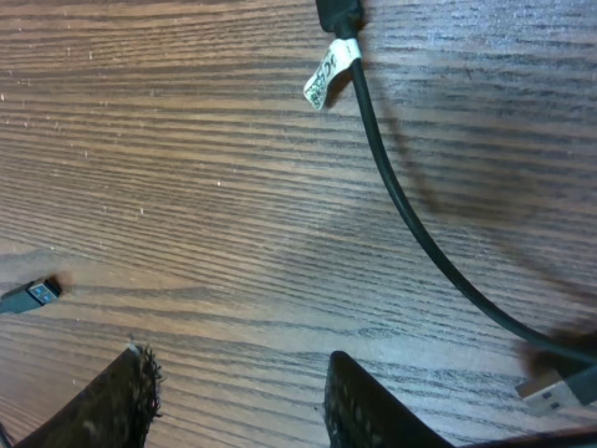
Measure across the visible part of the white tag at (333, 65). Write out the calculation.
True size ≈ 2.3 cm
Edges: (307, 100), (354, 39)
Size in the image = sqrt((354 - 307)^2 + (100 - 39)^2) = 77 px
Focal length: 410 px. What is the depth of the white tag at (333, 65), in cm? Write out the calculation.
Depth = focal length * true size / size in the image = 410 * 2.3 / 77 = 12.2 cm
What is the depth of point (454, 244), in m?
0.128
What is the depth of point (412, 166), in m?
0.128
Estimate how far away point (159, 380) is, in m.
0.204
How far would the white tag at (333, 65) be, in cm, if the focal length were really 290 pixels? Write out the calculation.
Depth = focal length * true size / size in the image = 290 * 2.3 / 77 = 8.7 cm
